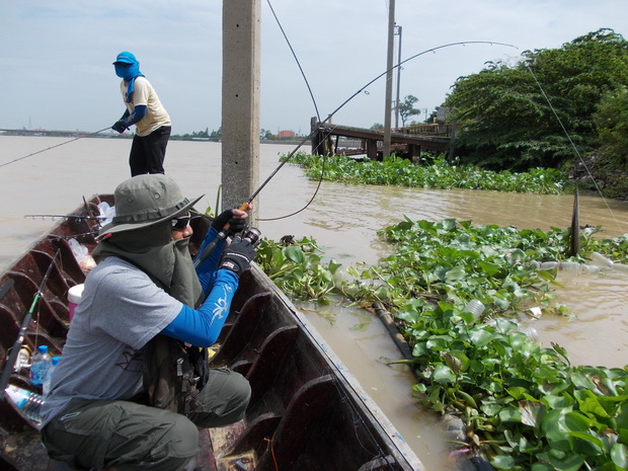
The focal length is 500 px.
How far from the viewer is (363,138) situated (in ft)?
77.1

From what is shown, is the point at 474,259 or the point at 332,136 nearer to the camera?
the point at 474,259

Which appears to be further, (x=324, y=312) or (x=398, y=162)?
(x=398, y=162)

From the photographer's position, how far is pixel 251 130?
557cm

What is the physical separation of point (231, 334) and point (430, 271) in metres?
2.65

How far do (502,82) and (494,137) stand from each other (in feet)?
7.98

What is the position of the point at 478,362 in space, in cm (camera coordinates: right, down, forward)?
(102, 78, 311)

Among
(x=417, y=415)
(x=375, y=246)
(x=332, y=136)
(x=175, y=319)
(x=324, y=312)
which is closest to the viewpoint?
(x=175, y=319)

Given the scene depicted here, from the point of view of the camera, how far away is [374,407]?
2.00 meters

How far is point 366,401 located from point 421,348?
151 centimetres

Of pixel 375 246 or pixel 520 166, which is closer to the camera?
pixel 375 246

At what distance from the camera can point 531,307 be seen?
502cm

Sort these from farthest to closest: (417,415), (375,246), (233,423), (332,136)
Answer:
(332,136) → (375,246) → (417,415) → (233,423)

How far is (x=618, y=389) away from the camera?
9.35ft

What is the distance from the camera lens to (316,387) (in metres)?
2.22

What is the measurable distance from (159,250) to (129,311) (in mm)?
250

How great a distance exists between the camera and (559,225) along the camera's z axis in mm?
10062

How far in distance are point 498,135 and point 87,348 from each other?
2088 centimetres

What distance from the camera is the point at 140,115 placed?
5.20 m

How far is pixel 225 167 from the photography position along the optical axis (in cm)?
577

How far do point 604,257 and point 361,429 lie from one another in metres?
5.97

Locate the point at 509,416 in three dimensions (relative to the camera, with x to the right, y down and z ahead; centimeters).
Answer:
(107, 99, 274)

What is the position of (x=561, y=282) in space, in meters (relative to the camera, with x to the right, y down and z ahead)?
(2.94, 0.55, 5.96)
